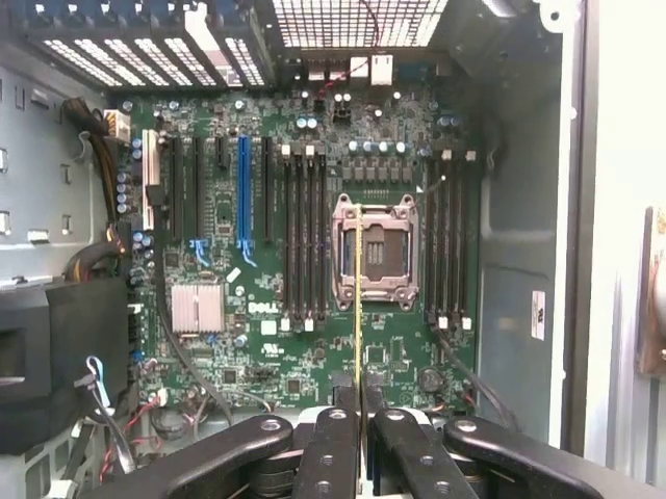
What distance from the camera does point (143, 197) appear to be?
1.195 ft

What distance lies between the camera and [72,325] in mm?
272

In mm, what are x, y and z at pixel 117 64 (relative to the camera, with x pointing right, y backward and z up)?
(-160, -302, 142)

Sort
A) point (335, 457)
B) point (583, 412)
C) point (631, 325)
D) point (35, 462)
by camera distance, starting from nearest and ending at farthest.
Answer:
point (335, 457), point (583, 412), point (35, 462), point (631, 325)

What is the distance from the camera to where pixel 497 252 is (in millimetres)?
323

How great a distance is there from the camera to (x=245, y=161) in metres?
0.35

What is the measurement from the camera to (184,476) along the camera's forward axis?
7.9 centimetres

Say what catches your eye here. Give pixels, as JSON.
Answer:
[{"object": "ram", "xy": [358, 303]}]

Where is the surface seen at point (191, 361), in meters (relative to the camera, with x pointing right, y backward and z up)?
(-0.126, -0.369, -0.097)

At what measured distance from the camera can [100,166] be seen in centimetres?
34.6

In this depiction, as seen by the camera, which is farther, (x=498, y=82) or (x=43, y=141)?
(x=498, y=82)

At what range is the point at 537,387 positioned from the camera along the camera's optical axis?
0.822 ft

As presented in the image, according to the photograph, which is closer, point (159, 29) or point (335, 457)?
point (335, 457)

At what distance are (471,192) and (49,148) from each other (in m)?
0.33

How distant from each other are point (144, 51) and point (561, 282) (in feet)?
0.99

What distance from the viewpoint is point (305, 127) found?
1.169ft

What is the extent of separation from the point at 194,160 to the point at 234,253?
0.285ft

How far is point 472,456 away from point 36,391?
26.5 cm
